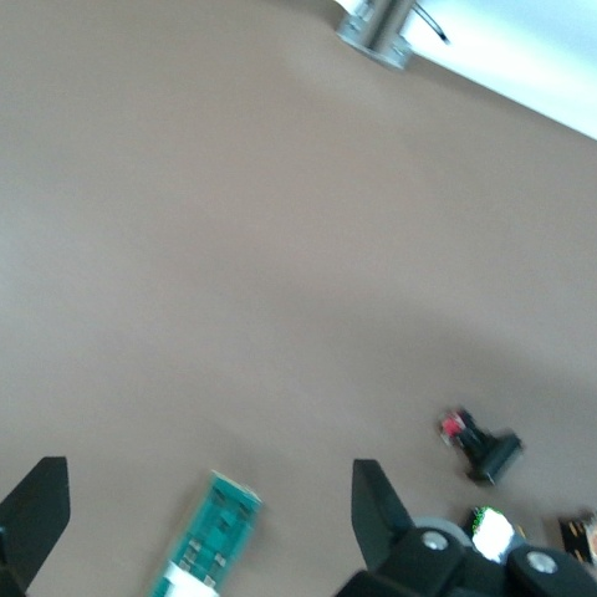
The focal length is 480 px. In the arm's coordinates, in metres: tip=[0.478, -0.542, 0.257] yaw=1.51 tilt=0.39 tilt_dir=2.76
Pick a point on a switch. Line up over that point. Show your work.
Switch: at (212, 537)
Where the gripper would land: (191, 461)
Error right in the image ≈ 0.016 m
Error up in the image ≈ -0.054 m
Image right, in the arm's axes = (cos(yaw), sin(yaw)) = (cos(1.51), sin(1.51)) = (0.061, 0.998)
Image up, in the arm's axes = (-sin(yaw), cos(yaw)) = (-0.998, 0.061)
Move = error right × image right + error up × image up = 0.016 × (0.061, 0.998) + (-0.054) × (-0.998, 0.061) = (0.055, 0.013) m
Goal = tip + move = (0.478, -0.542) + (0.055, 0.013) = (0.533, -0.529) m
Distance to move = √(0.055² + 0.013²) = 0.057 m
Lined up before the move (within 0.02 m)? 0.057 ≥ 0.02, so no
